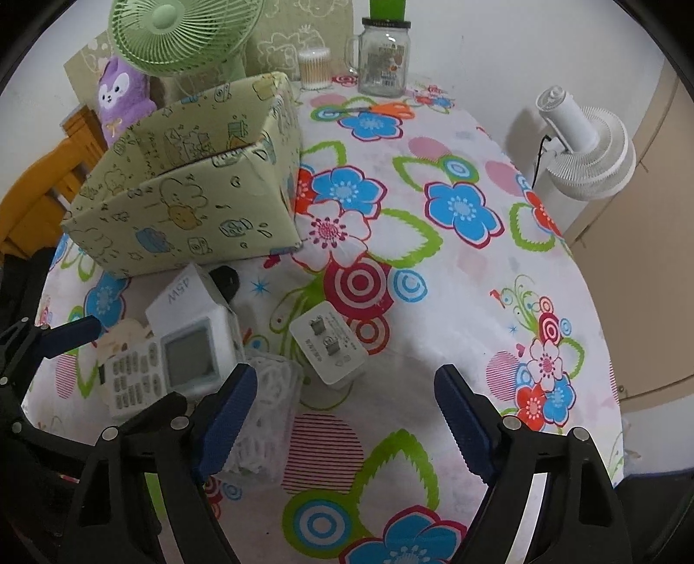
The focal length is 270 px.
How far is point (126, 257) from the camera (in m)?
0.170
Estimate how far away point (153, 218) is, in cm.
13.9
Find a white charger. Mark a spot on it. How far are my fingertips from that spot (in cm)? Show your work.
Where the fingertips would meet: at (347, 370), depth: about 12.9 cm
White charger: at (326, 339), depth: about 13.5 cm
Forward = object depth - fingertip depth = 13.5 - 12.9 = 0.6 cm
Right of the fingertips: about -1.1 cm
Down from the fingertips: about -1.5 cm
Total distance = sqrt(forward^2 + right^2 + down^2) = sqrt(0.6^2 + (-1.1)^2 + (-1.5)^2) = 2.0 cm
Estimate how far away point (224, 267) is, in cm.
20.0
